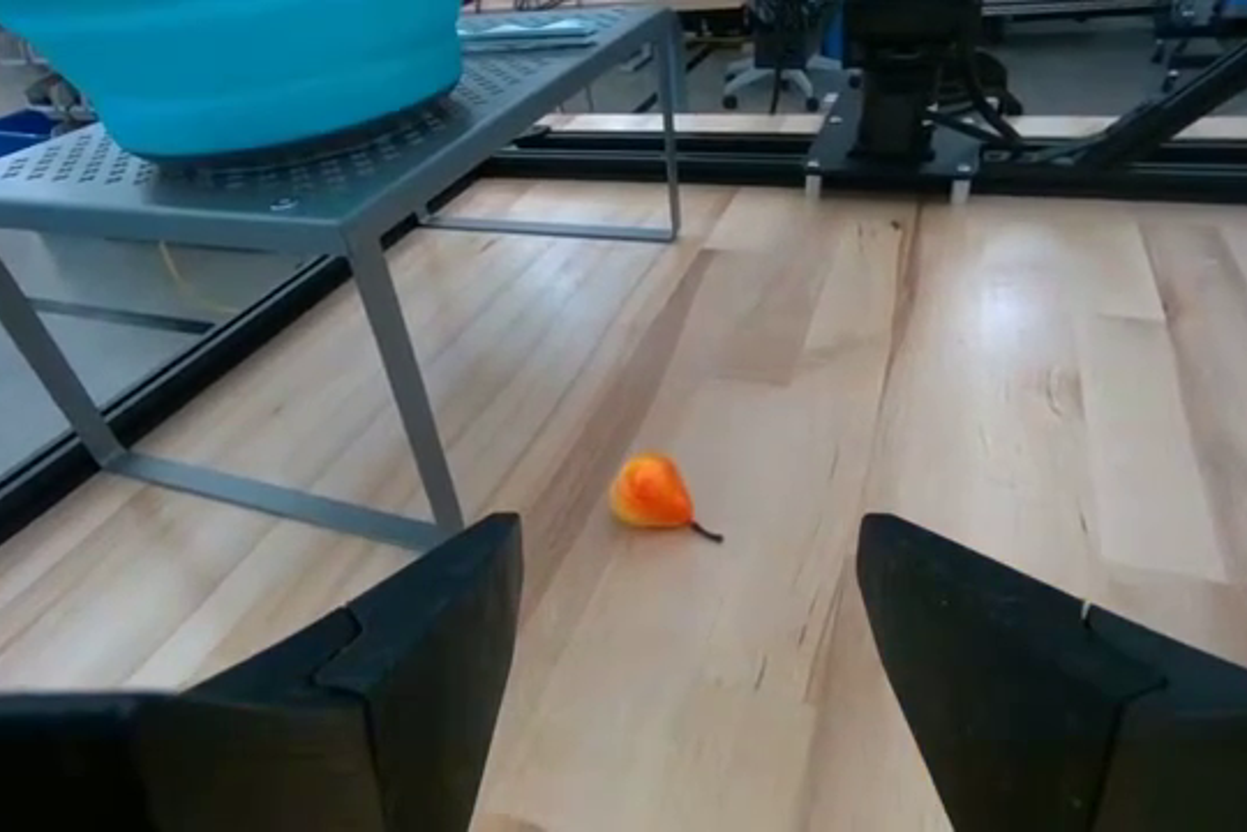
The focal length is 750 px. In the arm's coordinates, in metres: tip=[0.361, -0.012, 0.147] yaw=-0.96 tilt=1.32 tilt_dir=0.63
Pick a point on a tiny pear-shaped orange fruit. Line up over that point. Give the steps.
Tiny pear-shaped orange fruit: pixel (650, 495)
Where the gripper would land: below the picture
Gap right in the picture: about -0.009 m
Gap up in the picture: about 0.161 m
Picture right, in the arm's axes = (cos(yaw), sin(yaw)) = (cos(-0.96), sin(-0.96)) = (0.574, -0.819)
Picture up, in the arm's axes = (-sin(yaw), cos(yaw)) = (0.819, 0.574)
Move = gap right * picture right + gap up * picture up = -0.009 * (0.574, -0.819) + 0.161 * (0.819, 0.574) = (0.127, 0.100) m
Target = tip + move = (0.361, -0.012) + (0.127, 0.100) = (0.488, 0.088) m
Length of the move = sqrt(0.127^2 + 0.100^2) = 0.162 m
Lined up to begin with (within 0.02 m)? 0.162 >= 0.02, so no
